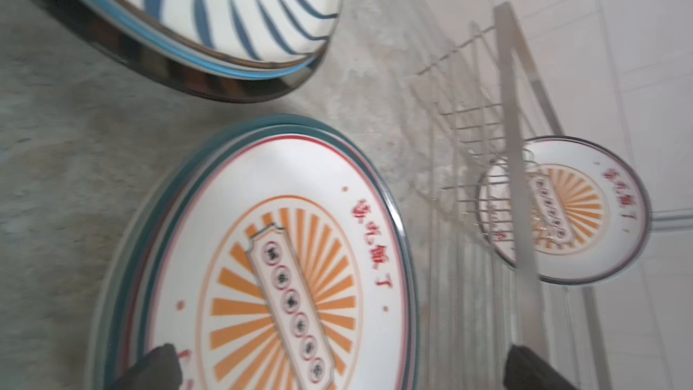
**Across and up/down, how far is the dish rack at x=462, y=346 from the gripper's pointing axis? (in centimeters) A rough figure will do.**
14 to the right, then 25 down

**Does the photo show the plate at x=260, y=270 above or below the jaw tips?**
Above

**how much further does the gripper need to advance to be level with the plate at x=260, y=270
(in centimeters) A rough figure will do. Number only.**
7

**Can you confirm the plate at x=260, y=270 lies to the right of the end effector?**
No

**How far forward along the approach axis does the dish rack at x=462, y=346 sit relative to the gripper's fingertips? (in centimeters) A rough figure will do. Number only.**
19

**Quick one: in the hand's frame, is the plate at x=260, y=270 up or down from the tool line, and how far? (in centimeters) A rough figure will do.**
3 down

